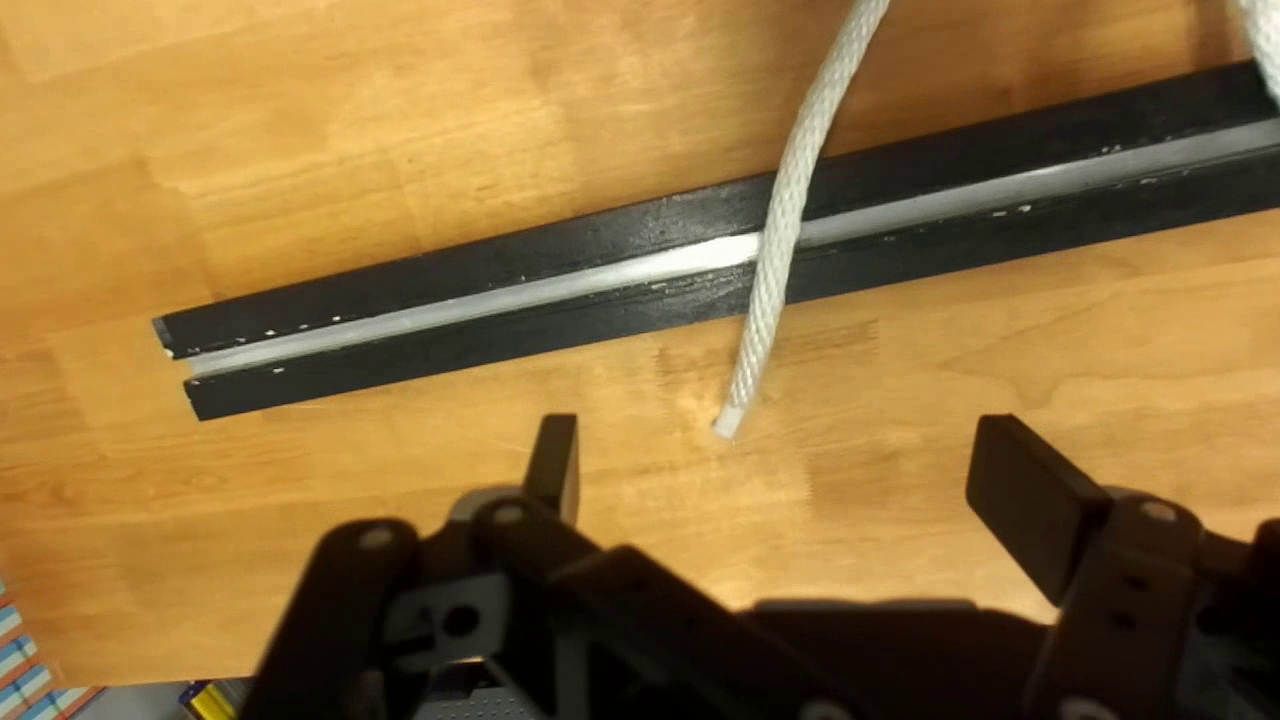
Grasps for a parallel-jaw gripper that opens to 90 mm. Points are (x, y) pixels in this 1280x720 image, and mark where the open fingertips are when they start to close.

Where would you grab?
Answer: [[738, 244], [812, 259]]

